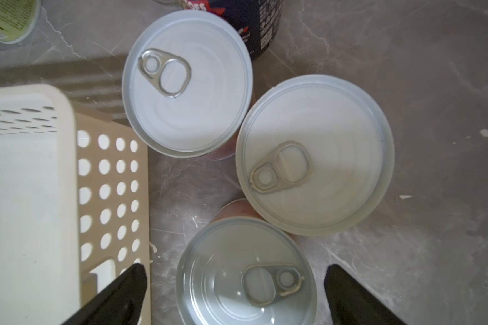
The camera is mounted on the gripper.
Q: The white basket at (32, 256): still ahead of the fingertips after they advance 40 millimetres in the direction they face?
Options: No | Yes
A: Yes
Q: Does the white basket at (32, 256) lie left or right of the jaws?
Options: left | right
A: left
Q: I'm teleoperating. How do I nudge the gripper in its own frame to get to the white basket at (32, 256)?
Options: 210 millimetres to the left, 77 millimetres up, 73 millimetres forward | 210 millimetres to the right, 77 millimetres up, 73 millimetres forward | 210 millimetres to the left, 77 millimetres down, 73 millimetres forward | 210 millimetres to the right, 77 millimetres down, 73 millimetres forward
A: 210 millimetres to the left, 77 millimetres down, 73 millimetres forward
